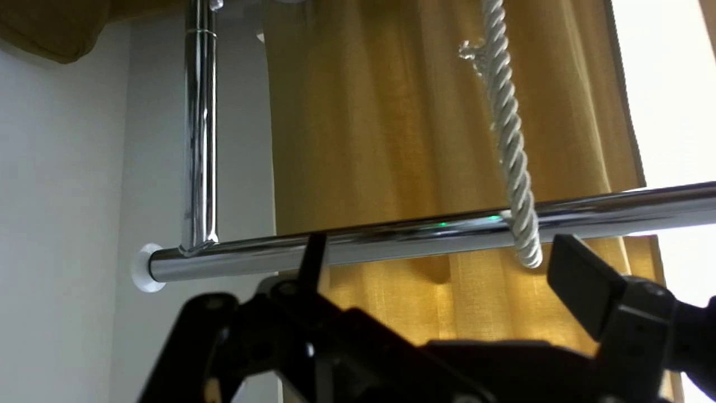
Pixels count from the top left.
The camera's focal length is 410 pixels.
(1) Is point 297,56 set back farther from the camera than the rod seen at 403,240? (Y/N)
Solution: Y
(2) Range to point 485,354? No need to be exact.
Solution: 93 mm
(3) Which is closer to where the photo was taken from, point 312,106 or point 477,177?
Solution: Point 477,177
(4) Do you think point 234,191 or point 191,144 is closer to the camera?
Solution: Point 191,144
(5) What's the depth to point 183,277? No need to be exact.
Solution: 304 mm
(6) How far do you reckon point 477,177 is from the rod seen at 403,240? No need to be exact.
Solution: 826 mm
